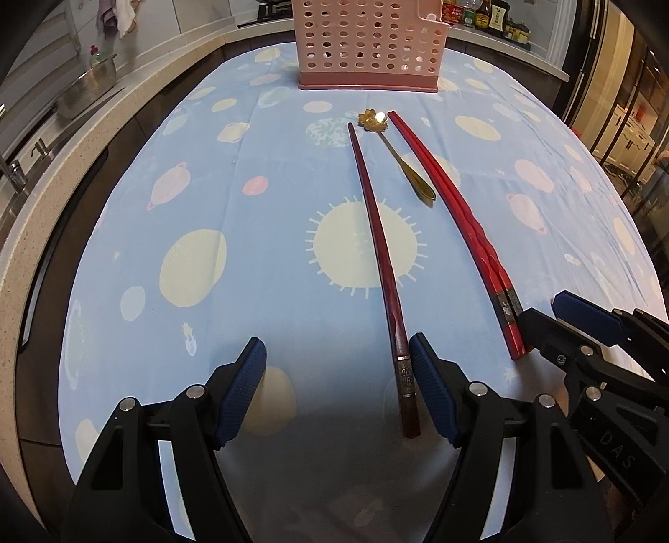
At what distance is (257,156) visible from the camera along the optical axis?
18.9 centimetres

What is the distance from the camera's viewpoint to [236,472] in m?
0.088

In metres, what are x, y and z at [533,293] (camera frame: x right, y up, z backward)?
(0.126, -0.014, -0.128)

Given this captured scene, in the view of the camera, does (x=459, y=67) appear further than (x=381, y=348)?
Yes

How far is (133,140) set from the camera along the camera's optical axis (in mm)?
290

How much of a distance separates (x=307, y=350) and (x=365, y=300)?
0.126ft

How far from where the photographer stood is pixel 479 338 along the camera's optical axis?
11.8cm

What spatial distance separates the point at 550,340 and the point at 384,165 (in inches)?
6.31

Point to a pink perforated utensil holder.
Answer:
(370, 43)

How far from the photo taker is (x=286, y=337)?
0.122 m

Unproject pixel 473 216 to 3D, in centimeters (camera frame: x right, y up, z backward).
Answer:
(9.3, 3.7, -15.3)

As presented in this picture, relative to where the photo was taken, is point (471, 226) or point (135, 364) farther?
point (471, 226)

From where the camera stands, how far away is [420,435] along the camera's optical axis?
97mm

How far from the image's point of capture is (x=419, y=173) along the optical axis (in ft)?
0.577

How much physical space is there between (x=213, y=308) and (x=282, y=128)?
0.171m

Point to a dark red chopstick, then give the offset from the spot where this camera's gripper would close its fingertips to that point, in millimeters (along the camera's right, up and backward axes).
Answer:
(378, 247), offset (25, 48, -15)

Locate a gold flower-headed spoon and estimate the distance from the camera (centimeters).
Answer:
[397,154], 18.7 centimeters

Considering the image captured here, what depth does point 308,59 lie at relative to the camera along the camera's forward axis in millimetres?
224

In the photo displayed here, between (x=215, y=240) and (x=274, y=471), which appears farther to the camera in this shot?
(x=215, y=240)

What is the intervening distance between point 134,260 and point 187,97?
1.055ft
